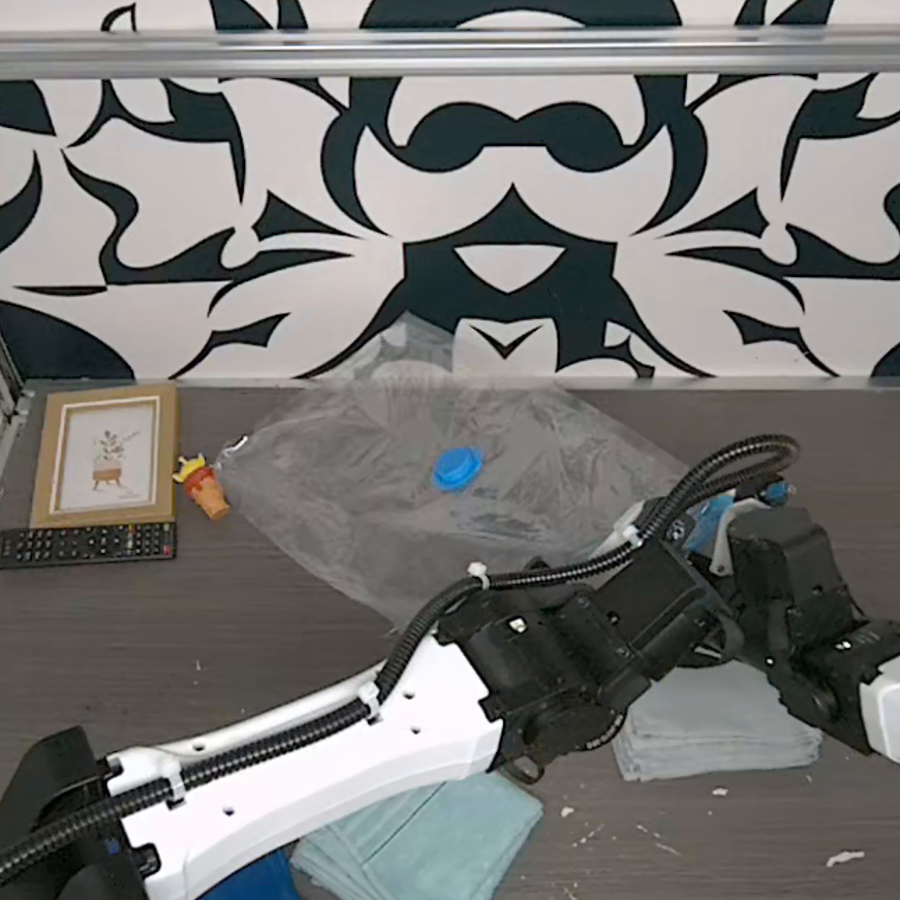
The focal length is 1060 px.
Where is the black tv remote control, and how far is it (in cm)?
(13, 548), 105.1 cm
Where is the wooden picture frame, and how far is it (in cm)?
(107, 454), 114.5 cm
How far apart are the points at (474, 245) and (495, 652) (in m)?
0.688
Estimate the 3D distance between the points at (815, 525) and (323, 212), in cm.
63.2
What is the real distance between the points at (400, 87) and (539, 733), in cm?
68.9
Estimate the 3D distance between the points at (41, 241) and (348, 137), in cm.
35.7
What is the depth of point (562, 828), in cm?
90.4
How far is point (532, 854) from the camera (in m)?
0.884
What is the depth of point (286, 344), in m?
1.215
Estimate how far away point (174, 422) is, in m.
1.175
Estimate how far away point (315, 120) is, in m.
1.014
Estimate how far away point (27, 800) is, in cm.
45.7
